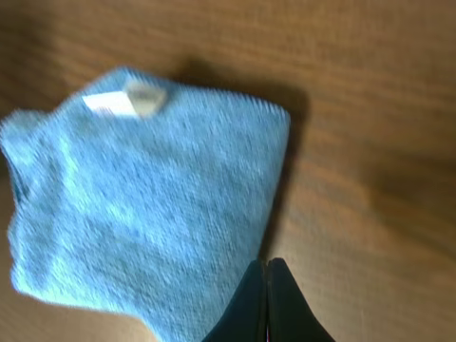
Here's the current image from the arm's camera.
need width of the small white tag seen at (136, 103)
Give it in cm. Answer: 1.5 centimetres
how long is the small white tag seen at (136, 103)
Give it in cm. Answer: 3.6 centimetres
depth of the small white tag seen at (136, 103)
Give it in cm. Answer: 14.1 centimetres
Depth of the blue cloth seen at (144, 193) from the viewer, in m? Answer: 0.141 metres
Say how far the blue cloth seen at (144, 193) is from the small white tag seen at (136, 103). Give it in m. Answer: 0.042 metres
